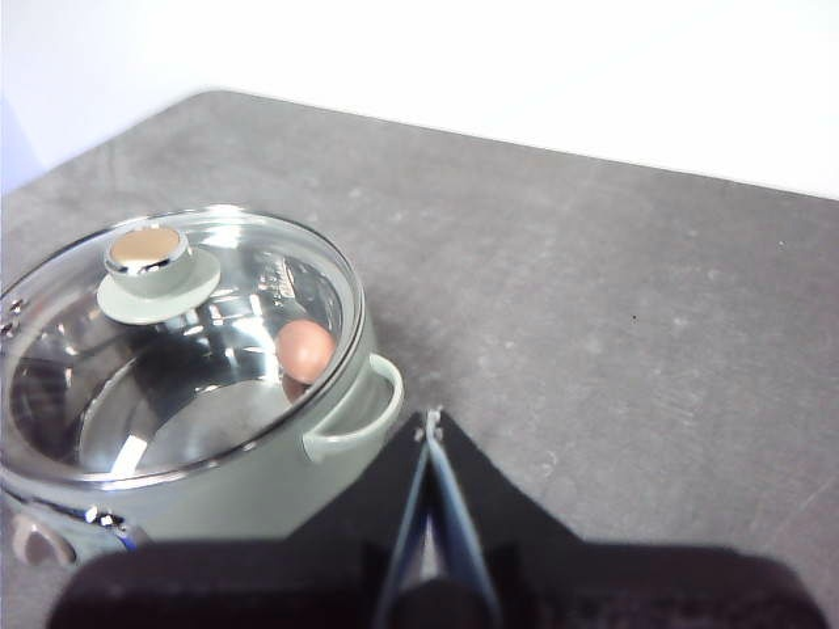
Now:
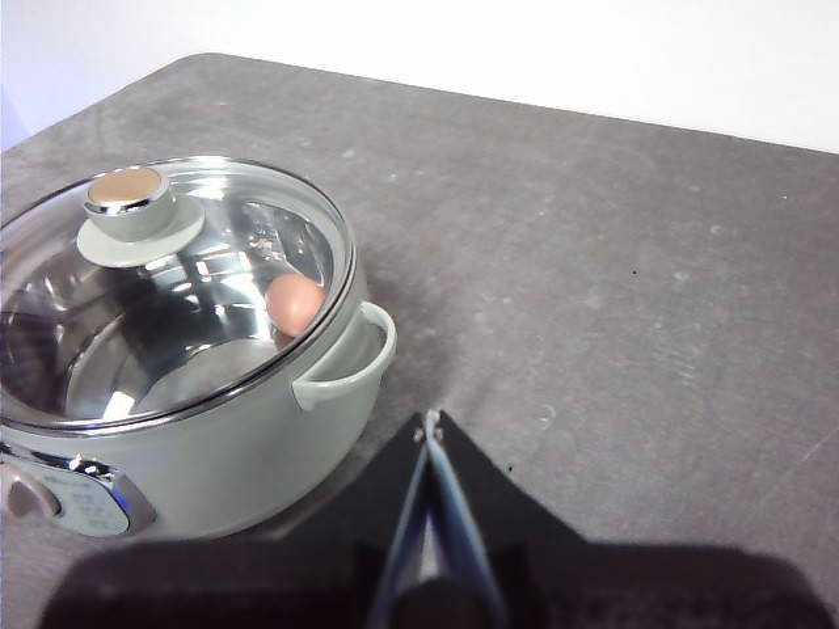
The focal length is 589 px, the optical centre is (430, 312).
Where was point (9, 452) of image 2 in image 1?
[28, 504]
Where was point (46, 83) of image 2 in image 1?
[58, 115]
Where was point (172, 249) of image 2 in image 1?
[190, 305]
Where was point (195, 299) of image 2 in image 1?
[206, 342]
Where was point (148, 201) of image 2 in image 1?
[168, 261]
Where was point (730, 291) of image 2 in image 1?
[728, 337]
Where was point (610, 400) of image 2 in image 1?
[611, 447]
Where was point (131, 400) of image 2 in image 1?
[143, 443]
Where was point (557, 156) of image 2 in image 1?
[559, 198]
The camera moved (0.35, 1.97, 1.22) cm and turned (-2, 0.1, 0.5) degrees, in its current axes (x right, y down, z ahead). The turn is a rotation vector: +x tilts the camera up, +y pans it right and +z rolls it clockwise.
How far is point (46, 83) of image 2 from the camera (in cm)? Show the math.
In image 1: (58, 115)
Lens distortion: small
With the camera's turn undone = (58, 115) rotated by (2, -0.1, -0.5) degrees = (50, 95)
Disparity in y = 95 − 83 = 12 px
Pixels from centre = 95 − 312 = -217 px
Depth = (focal length × move down − pixels from centre × move ahead) / disparity = (589 × 1.97 − (-217) × 1.22) / 12 = (1160.33 − (-264.74)) / 12 = 1425.07 / 12 = 118.8 cm
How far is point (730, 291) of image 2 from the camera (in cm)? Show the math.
In image 1: (728, 337)
Lens distortion: small
With the camera's turn undone = (728, 337) rotated by (2, -0.1, -0.5) degrees = (727, 314)
Disparity in y = 314 − 291 = 23 px
Pixels from centre = 314 − 312 = 2 px
Depth = (focal length × move down − pixels from centre × move ahead) / disparity = (589 × 1.97 − 2 × 1.22) / 23 = (1160.33 − 2.44) / 23 = 1157.89 / 23 = 50.3 cm
